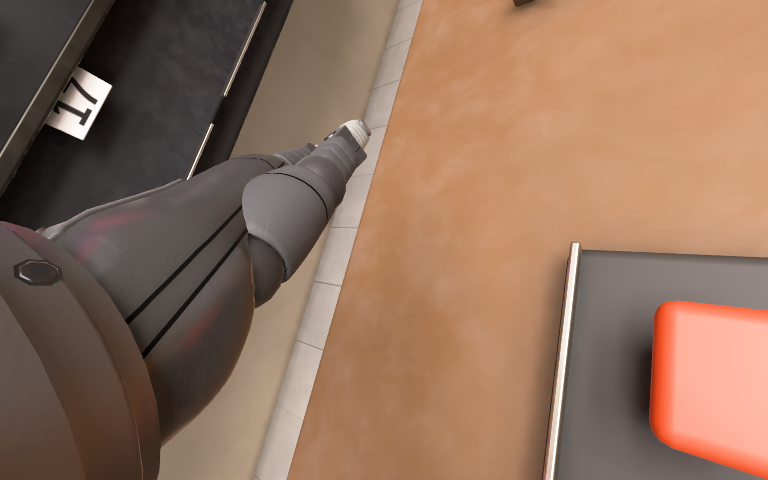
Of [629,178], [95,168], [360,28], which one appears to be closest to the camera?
[629,178]

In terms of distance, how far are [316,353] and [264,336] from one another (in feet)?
0.813

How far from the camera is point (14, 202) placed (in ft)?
1.435

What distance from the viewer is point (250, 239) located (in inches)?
2.98

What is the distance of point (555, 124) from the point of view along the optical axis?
0.284m

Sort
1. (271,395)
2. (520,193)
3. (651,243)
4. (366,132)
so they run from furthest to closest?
(271,395) → (520,193) → (651,243) → (366,132)

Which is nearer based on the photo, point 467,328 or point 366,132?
point 366,132

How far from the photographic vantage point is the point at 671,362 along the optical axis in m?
0.137

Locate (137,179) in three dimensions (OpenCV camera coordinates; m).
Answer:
(-0.396, -0.097, 0.538)

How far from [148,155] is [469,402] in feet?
1.964

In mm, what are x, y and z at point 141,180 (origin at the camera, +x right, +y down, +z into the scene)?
(-393, -96, 542)

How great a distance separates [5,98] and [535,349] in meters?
0.673

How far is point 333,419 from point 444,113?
0.334 meters

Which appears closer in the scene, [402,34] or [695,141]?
[695,141]

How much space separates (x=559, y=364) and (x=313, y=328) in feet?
4.986

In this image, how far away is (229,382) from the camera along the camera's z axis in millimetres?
1405

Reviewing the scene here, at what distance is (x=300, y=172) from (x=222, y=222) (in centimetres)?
3.1

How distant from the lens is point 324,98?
5.709 ft

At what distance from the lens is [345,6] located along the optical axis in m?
1.830

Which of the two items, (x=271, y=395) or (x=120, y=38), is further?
(x=271, y=395)

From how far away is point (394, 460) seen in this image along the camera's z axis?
0.267 m

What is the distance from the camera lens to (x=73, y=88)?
17.57 inches

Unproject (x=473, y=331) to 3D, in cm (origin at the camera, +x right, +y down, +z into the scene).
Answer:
(7.1, 7.2, 26.5)
